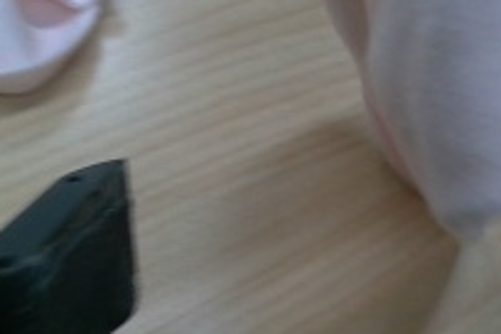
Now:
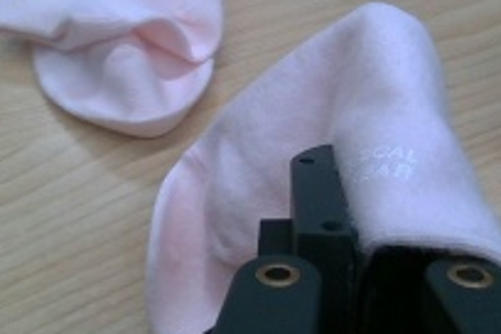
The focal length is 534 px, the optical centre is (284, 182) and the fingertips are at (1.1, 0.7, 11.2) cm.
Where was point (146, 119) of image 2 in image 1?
[5, 71]
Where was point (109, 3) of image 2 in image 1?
out of view
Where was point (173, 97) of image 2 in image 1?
[45, 47]
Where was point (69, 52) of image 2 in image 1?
out of view
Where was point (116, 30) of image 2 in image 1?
out of view
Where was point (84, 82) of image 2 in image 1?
out of view
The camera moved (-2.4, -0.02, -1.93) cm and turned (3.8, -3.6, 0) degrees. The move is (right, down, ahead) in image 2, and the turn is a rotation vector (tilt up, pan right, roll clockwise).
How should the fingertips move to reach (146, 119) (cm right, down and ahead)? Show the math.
Match in image 1: (5, 71)
Lens distortion: small
Corrected for the turn = (5, 71) rotated by (-3.8, 3.6, 0) degrees = (49, 110)
Disparity in x = 49 - 146 = -97 px
Pixels from centre = 49 - 284 = -235 px
Depth = (focal length * move right - pixels from centre * move ahead) / disparity = (534 * (-2.4) - (-235) * (-1.93)) / (-97) = (-1281.6 - 453.55) / (-97) = -1735.15 / (-97) = 17.9 cm
Right of the camera = (x - centre x) * depth / focal length = (146 - 284) * 17.9 / 534 = -4.6 cm
Down from the camera = (y - centre y) * depth / focal length = (119 - 182) * 17.9 / 534 = -2.1 cm
Offset = (right, down, depth) - fingertips = (-4.6, -2.1, 17.9) - (1.1, 0.7, 11.2) = (-5.7, -2.8, 6.7) cm
Would closing now pinch that exact spot? no
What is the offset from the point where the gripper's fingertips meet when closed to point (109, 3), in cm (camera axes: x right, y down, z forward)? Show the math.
Match in image 1: out of view, so can't triangulate
Estimated depth ~ 19.3 cm
Right of the camera = (x - centre x) * depth / focal length = (109 - 284) * 19.3 / 534 = -6.3 cm
Down from the camera = (y - centre y) * depth / focal length = (3 - 182) * 19.3 / 534 = -6.5 cm
Offset = (right, down, depth) - fingertips = (-6.3, -6.5, 19.3) - (1.1, 0.7, 11.2) = (-7.4, -7.2, 8.1) cm
Would closing now pinch that exact spot? no
